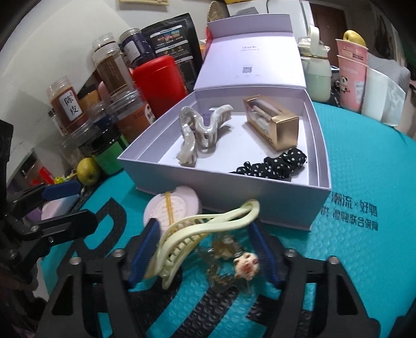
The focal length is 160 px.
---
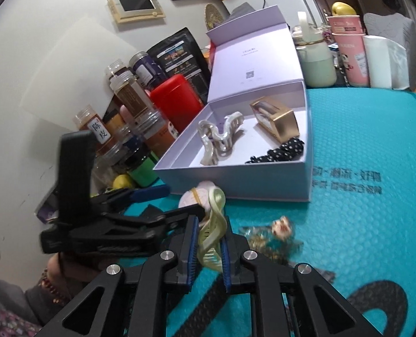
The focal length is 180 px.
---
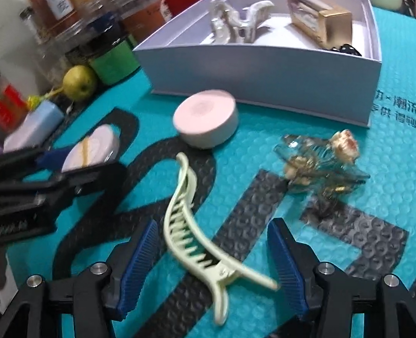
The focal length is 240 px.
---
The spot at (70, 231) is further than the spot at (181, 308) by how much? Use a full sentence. The distance from the camera to the spot at (70, 231) minus the distance to the spot at (181, 308) comes out to 52 mm.
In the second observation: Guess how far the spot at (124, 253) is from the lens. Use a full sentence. Relative to the camera, the spot at (124, 253) sits at a depth of 117 mm.
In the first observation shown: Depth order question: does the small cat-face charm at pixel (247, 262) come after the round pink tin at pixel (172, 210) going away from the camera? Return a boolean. False
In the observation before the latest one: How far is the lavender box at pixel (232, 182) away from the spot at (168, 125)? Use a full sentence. The actual distance between the lavender box at pixel (232, 182) and the spot at (168, 125) is close to 239 mm.
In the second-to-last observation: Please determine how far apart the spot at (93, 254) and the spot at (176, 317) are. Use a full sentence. The straight-line distance between the spot at (93, 254) and the spot at (176, 317) is 106 mm.
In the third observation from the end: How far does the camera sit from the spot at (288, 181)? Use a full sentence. The spot at (288, 181) sits 158 mm from the camera.
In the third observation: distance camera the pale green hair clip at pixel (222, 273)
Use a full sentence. The distance between the lens and the pale green hair clip at pixel (222, 273) is 120 mm.
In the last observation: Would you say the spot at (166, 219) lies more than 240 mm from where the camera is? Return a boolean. False
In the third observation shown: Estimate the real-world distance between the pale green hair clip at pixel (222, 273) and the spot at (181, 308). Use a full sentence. distance from the pale green hair clip at pixel (222, 273) to the spot at (181, 308) is roughly 34 mm
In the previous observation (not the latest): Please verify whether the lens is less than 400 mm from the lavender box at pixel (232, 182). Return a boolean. True
